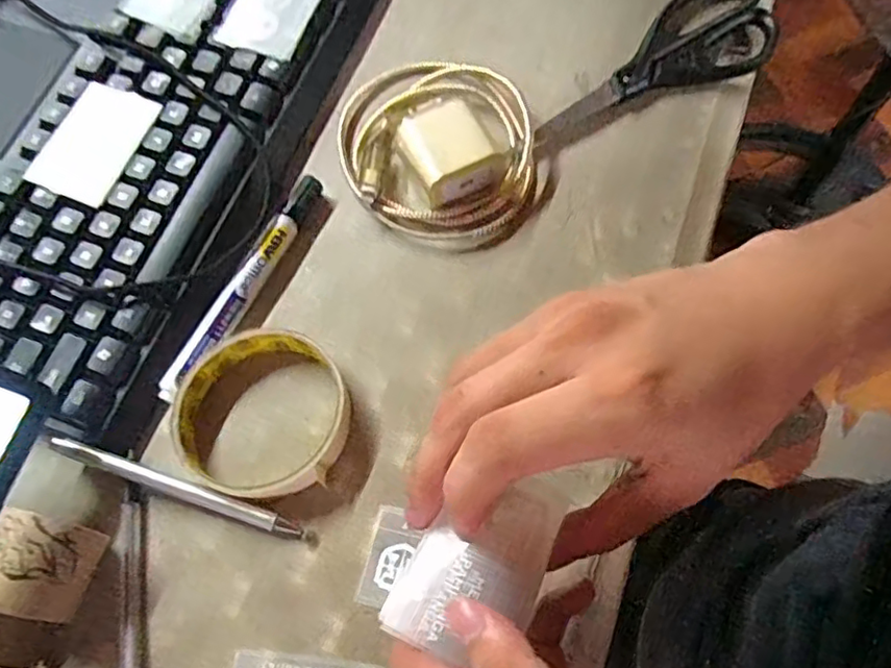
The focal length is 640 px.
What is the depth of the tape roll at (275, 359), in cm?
30.6
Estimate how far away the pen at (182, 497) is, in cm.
29.8
